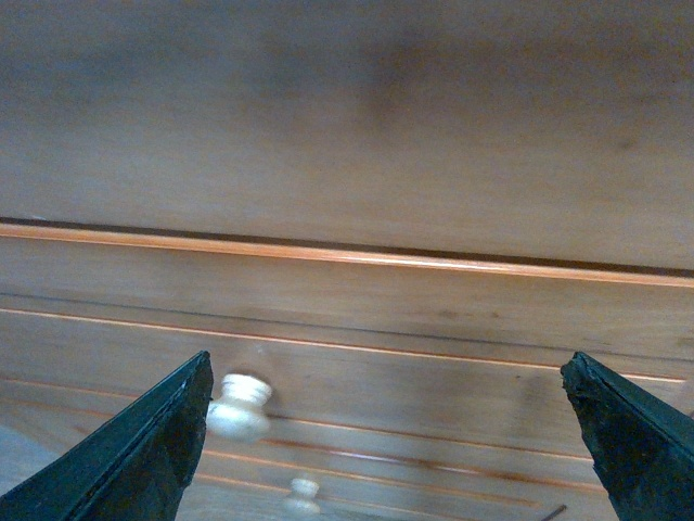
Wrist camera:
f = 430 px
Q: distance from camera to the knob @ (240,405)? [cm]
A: 13.3 cm
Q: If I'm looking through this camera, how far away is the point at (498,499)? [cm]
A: 20.9 cm
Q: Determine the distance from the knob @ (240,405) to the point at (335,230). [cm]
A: 7.5 cm
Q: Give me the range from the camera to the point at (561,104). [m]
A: 0.061 m
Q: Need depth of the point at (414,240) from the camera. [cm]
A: 8.4 cm
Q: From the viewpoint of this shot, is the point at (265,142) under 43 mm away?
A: no
